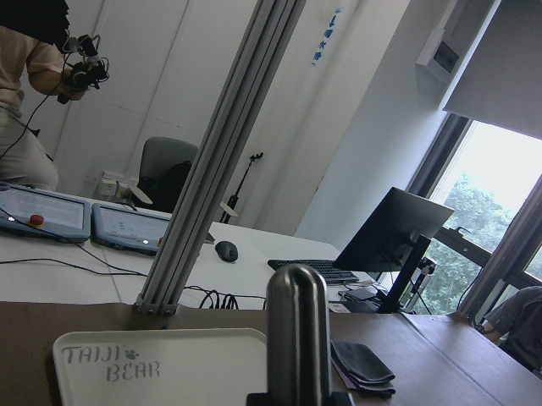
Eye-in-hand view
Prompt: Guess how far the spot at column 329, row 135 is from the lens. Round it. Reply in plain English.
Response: The scene depth at the spot at column 329, row 135 is 259 cm.

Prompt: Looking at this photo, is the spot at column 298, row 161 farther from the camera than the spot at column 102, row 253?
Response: Yes

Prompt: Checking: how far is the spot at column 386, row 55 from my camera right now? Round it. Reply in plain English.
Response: The spot at column 386, row 55 lies at roughly 239 cm from the camera.

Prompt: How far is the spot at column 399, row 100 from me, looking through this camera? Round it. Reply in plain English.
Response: The camera is separated from the spot at column 399, row 100 by 263 cm.

